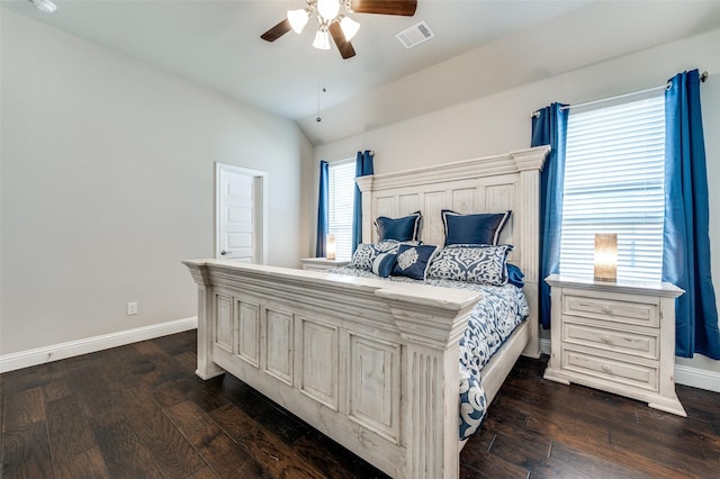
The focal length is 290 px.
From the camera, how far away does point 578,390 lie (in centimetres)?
209

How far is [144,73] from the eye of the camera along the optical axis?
3105mm

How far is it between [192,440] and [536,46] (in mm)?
3896

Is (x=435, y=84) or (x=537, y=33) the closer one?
(x=537, y=33)

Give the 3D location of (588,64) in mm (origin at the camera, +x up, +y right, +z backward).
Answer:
(1551, 2030, -2547)

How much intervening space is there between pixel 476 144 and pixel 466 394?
2791 mm

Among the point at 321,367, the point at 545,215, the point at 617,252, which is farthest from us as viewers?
the point at 545,215

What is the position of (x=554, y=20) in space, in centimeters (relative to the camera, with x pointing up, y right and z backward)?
(181, 161, -238)

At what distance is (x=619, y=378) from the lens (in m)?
2.03

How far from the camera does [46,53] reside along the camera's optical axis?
8.36 ft

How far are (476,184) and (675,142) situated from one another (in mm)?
1449

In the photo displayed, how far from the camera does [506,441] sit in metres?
1.57

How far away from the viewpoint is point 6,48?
2.37 meters

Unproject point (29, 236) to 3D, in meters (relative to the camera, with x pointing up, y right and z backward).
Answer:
(0.02, -2.85, -2.48)

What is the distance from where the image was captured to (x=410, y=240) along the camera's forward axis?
3303 mm

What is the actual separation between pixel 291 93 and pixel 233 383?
133 inches

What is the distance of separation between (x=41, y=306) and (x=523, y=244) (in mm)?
4418

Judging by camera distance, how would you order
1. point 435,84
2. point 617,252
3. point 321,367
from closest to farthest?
point 321,367
point 617,252
point 435,84

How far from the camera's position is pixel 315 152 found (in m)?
4.95

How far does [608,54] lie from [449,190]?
1.69 meters

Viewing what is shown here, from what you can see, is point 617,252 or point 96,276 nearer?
point 617,252

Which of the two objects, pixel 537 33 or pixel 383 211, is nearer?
pixel 537 33

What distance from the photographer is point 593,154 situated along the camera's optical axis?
8.47 ft
